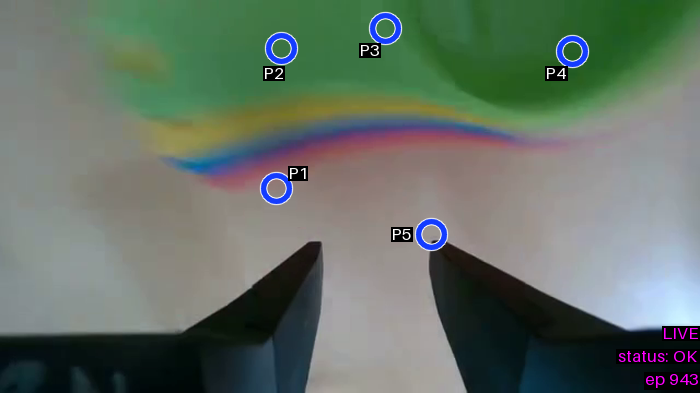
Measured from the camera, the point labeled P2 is 5 inches away.
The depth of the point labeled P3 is 5 inches.
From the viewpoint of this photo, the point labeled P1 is 5 inches away.
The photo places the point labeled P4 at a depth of 5 inches.
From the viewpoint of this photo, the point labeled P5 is 5 inches away.
